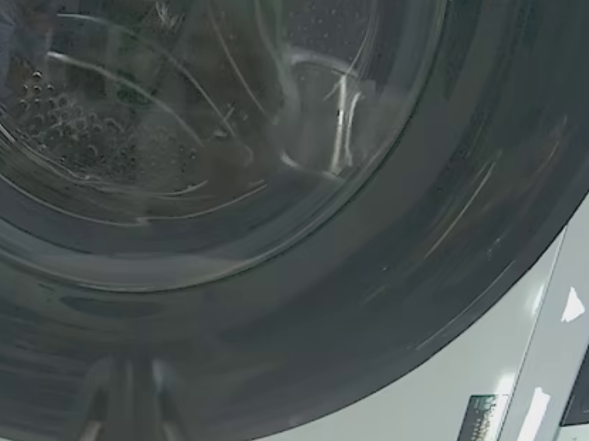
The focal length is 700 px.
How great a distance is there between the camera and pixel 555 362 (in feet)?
1.53

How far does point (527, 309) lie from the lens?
1.468 feet

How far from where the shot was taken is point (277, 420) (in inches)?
15.89

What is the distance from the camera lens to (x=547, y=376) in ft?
1.55

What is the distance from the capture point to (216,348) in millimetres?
408

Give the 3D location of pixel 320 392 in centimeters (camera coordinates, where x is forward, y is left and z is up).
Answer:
(40.8, -1.4, -10.0)

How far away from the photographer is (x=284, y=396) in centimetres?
40.7

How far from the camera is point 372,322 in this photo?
41.4 centimetres

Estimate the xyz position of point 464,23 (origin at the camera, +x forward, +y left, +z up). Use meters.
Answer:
(0.393, -0.083, 0.099)

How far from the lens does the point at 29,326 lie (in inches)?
15.30

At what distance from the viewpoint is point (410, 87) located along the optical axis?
40.1cm

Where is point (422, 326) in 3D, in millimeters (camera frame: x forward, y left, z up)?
(413, -70, -61)
